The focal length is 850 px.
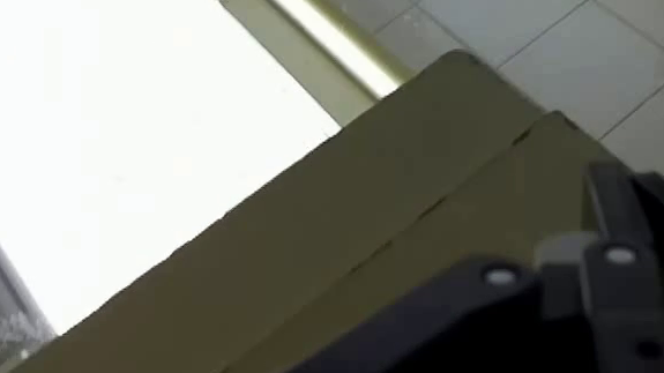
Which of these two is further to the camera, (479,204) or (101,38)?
(101,38)

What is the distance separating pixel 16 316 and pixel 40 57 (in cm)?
33.4

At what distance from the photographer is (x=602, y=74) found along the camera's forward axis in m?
0.656

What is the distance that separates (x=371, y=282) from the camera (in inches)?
9.64

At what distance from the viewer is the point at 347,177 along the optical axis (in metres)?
0.267

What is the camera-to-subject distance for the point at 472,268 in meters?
0.120

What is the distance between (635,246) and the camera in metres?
0.126

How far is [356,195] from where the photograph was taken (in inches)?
10.32

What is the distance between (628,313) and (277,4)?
817 millimetres

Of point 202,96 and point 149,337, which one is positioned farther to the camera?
point 202,96

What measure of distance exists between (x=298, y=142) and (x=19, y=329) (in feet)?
0.897

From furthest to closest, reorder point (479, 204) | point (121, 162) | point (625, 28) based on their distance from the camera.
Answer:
point (121, 162)
point (625, 28)
point (479, 204)

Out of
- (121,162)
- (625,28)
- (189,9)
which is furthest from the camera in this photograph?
(189,9)

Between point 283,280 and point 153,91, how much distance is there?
0.659 meters

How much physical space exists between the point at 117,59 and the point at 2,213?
0.624 ft

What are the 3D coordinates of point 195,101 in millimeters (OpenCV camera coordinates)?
(-131, -85, 864)

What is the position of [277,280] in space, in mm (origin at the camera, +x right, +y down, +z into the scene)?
(-15, 27, 254)

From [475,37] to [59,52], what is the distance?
459 millimetres

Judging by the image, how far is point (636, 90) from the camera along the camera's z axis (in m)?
0.637

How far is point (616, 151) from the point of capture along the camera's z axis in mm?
613

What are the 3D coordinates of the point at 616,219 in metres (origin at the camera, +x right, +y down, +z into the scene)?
(0.048, 0.006, 0.138)

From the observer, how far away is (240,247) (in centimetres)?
26.3

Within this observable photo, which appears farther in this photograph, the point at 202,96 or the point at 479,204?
the point at 202,96
